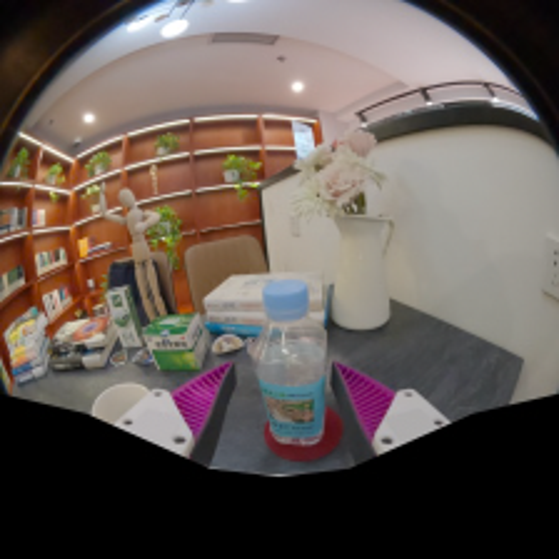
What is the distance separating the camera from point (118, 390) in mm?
149

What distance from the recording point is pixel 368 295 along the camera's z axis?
36.4cm

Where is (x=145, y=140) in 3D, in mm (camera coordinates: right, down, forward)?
(-1531, -1558, 1717)

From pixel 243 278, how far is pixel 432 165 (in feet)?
1.62

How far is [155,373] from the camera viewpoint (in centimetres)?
30.5

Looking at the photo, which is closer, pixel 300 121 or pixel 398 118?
pixel 398 118

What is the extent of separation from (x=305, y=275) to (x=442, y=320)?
323 mm

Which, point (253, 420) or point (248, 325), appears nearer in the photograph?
point (253, 420)

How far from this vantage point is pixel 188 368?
31.5 centimetres

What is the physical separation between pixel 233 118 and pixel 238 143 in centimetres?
33.0

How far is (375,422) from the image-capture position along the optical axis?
0.240ft

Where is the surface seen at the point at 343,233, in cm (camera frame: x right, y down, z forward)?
(10.8, -7.8, 36.4)

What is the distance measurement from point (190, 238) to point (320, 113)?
223.1cm

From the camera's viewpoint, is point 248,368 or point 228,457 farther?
point 248,368

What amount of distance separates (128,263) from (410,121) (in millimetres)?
1196

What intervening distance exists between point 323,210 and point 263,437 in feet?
1.03

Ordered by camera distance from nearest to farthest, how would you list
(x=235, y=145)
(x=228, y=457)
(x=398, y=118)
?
(x=228, y=457) < (x=398, y=118) < (x=235, y=145)

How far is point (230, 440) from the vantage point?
190 millimetres

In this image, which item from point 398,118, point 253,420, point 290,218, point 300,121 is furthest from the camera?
point 300,121

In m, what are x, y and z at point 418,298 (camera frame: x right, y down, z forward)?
(0.304, 0.044, 0.414)

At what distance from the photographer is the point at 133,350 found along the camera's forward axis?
36.7 centimetres

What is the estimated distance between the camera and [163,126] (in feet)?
5.37

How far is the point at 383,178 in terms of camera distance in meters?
0.30
